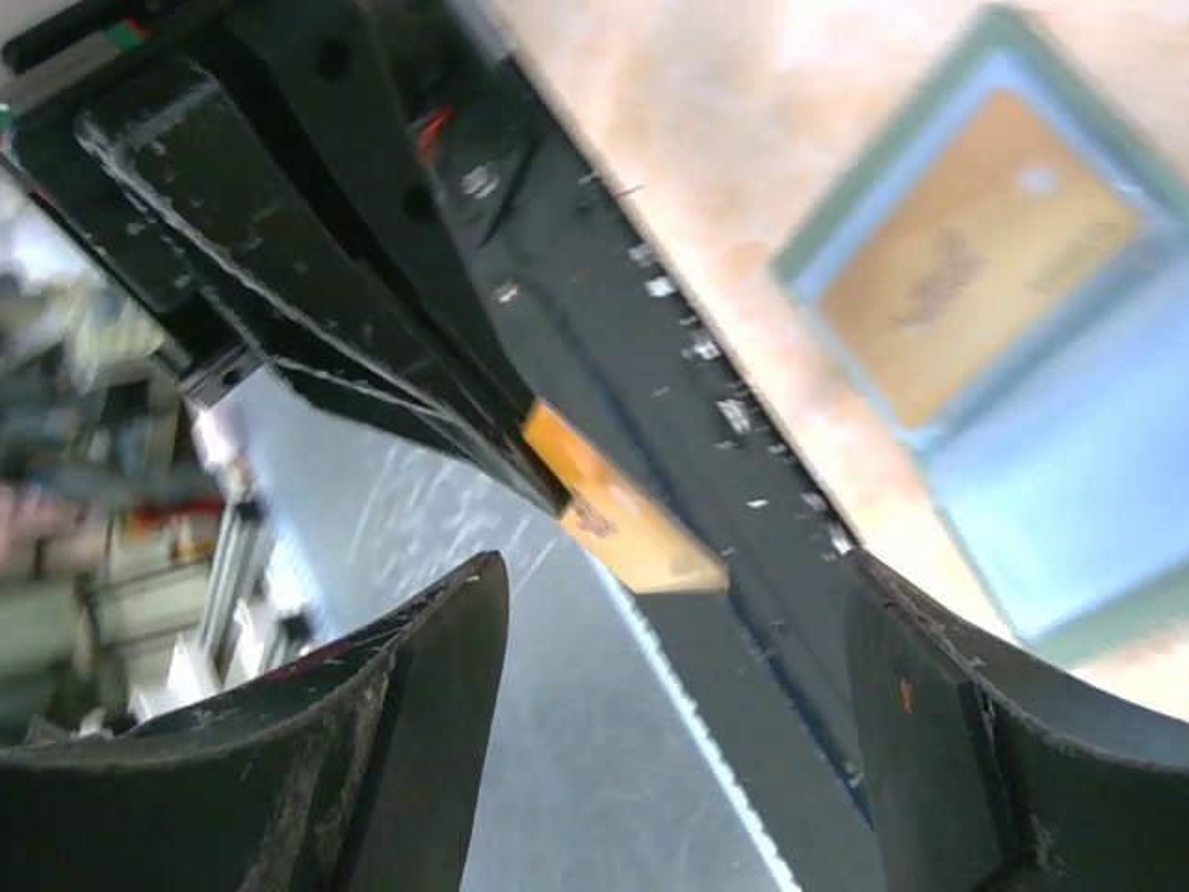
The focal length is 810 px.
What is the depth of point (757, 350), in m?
0.297
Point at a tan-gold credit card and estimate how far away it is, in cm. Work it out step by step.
Location: (615, 521)
Endpoints: (524, 438), (692, 590)
Size in pixels = √((692 - 524)² + (590 - 438)²) = 227 px
Physical size ≈ 5.5 cm
Distance = focal length × physical size / size in pixels = 810 × 5.5 / 227 = 19.6 cm
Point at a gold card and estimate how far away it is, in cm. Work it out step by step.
Location: (1009, 223)
Endpoints: (860, 367), (1074, 153)
Size in pixels = √((1074 - 860)² + (367 - 153)²) = 303 px
Physical size ≈ 8.4 cm
Distance = focal length × physical size / size in pixels = 810 × 8.4 / 303 = 22.5 cm
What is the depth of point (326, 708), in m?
0.076
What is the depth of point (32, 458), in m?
2.823
